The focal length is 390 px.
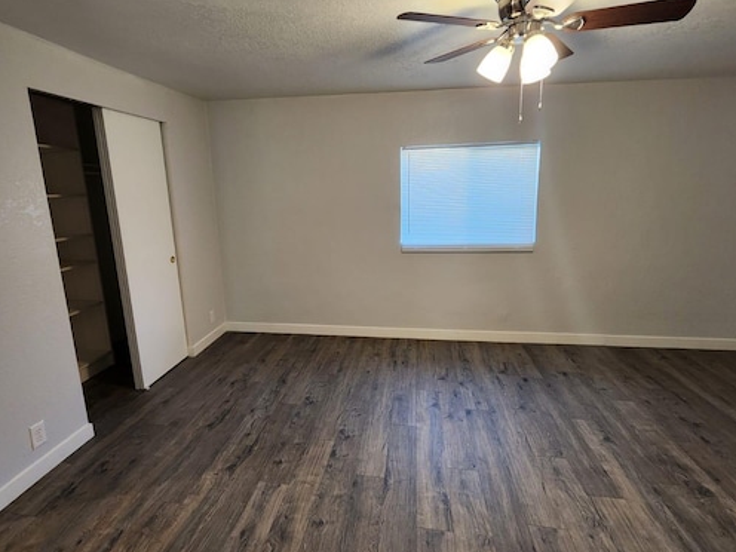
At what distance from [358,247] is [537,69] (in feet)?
7.90

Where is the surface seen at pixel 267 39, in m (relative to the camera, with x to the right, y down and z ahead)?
(-0.56, -1.31, 2.02)

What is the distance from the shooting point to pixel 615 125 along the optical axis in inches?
135

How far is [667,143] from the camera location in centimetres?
344

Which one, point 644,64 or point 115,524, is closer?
point 115,524

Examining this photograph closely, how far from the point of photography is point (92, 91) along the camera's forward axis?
221 centimetres

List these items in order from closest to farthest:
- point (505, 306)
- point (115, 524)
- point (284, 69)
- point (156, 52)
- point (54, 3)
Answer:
point (54, 3) < point (115, 524) < point (156, 52) < point (284, 69) < point (505, 306)

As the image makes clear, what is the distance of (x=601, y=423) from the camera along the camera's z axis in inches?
106

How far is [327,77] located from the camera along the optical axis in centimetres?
287

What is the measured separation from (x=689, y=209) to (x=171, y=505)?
14.3 feet

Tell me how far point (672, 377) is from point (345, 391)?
8.29 feet

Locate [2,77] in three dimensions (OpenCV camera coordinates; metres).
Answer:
(-1.79, -0.97, 1.68)

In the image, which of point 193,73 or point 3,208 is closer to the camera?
point 3,208

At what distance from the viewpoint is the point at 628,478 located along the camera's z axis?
2.22 metres

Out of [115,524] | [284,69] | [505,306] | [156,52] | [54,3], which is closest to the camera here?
[54,3]

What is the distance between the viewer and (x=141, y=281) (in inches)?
110

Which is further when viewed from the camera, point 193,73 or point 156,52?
point 193,73

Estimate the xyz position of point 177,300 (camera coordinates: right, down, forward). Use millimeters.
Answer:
(-1681, 207, 3260)

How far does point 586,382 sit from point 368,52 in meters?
2.86

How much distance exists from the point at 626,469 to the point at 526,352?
1.47m

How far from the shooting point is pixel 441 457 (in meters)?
2.32

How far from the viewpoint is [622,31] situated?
2.19 meters

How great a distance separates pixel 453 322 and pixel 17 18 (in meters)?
3.76
